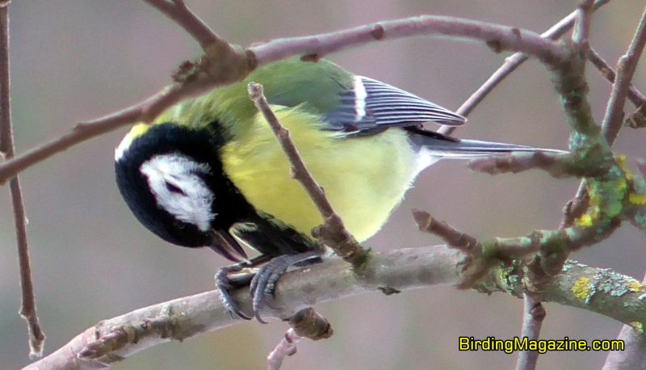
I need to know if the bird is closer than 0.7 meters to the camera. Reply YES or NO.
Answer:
YES
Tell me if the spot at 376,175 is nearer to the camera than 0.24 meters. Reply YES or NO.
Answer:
NO
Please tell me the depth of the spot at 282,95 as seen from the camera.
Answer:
0.330 meters from the camera.
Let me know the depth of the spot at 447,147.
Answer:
Its depth is about 0.359 meters.
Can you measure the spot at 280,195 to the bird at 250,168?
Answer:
Best guess: 0.011 meters.
